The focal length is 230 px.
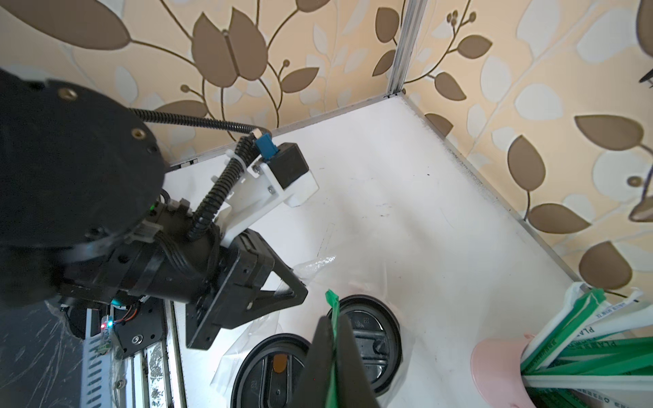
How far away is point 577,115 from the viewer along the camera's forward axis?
0.394 m

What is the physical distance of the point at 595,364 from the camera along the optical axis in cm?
25.5

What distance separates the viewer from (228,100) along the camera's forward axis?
56.6cm

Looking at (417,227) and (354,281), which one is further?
(417,227)

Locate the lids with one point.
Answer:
[271,371]

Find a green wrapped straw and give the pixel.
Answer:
[335,313]

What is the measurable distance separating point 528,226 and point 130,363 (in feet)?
2.651

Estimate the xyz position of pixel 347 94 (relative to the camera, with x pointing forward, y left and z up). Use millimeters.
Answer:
(717, -51, 310)

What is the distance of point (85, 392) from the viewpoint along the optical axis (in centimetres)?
34.2

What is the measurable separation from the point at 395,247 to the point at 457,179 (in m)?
0.245

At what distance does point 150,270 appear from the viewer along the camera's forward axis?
147 mm

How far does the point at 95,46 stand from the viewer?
39.9 cm

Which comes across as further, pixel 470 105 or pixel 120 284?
pixel 470 105

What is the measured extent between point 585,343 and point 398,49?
710 millimetres

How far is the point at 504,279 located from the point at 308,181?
468 mm

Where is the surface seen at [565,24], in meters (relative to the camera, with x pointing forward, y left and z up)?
(0.370, -0.380, 0.266)

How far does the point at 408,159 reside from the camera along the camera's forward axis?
59.3 centimetres

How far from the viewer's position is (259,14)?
0.463 m
